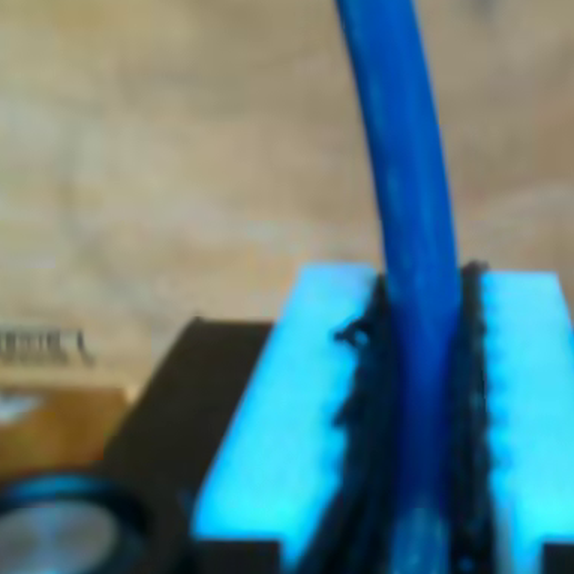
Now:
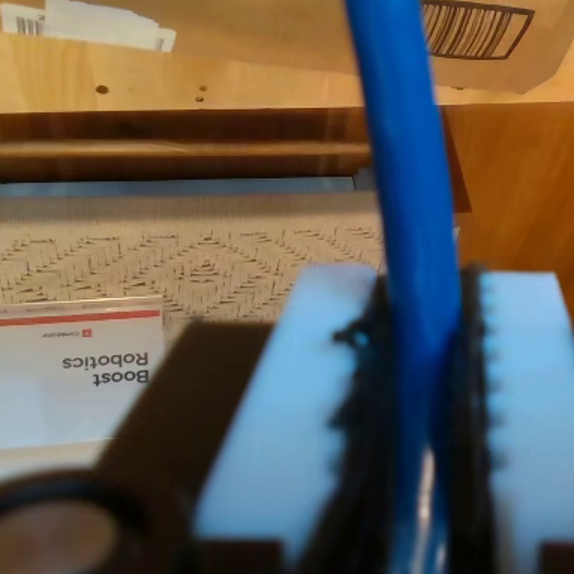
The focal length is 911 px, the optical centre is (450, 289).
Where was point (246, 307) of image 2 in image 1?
hidden
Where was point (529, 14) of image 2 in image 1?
out of view
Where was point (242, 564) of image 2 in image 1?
on the gripper
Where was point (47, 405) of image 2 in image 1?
out of view
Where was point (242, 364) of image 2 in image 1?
on the gripper
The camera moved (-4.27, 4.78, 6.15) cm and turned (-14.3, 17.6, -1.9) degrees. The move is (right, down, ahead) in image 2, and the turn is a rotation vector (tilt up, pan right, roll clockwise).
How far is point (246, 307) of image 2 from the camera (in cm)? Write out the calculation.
In image 1: hidden, so can't triangulate
Estimated depth: about 152.9 cm
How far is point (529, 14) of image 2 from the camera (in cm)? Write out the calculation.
In image 1: out of view, so can't triangulate
Estimated depth: about 47.4 cm
